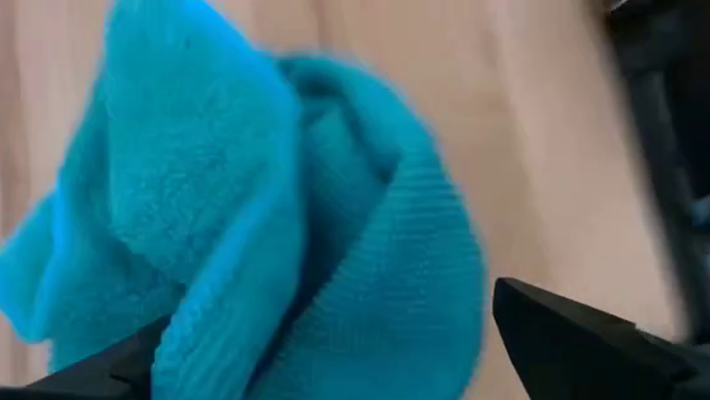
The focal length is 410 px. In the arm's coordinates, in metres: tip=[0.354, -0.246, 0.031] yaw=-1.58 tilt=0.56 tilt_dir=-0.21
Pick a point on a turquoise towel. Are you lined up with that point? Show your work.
Turquoise towel: pixel (299, 222)
Where the gripper would land: (368, 302)
Offset right in the image ≈ -0.019 m
Offset up in the image ≈ 0.015 m
Image right, in the arm's axes = (cos(yaw), sin(yaw)) = (cos(-1.58), sin(-1.58)) = (-0.009, -1.000)
Image up, in the arm's axes = (-sin(yaw), cos(yaw)) = (1.000, -0.009)
Move = offset right * image right + offset up * image up = -0.019 * (-0.009, -1.000) + 0.015 * (1.000, -0.009) = (0.015, 0.019) m
New position = tip + move = (0.354, -0.246) + (0.015, 0.019) = (0.369, -0.227) m
Length of the move = sqrt(0.015^2 + 0.019^2) = 0.024 m
Lined up (within 0.02 m)? 0.024 >= 0.02, so no
